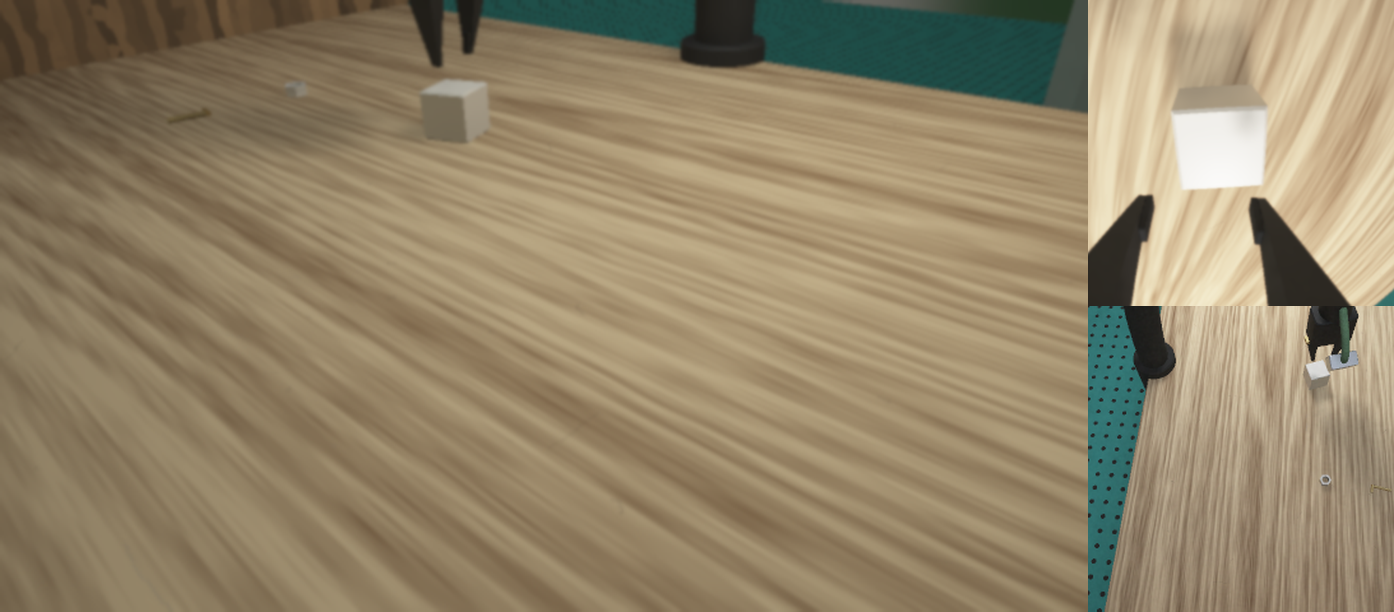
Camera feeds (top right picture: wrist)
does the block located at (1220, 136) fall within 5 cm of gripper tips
Yes

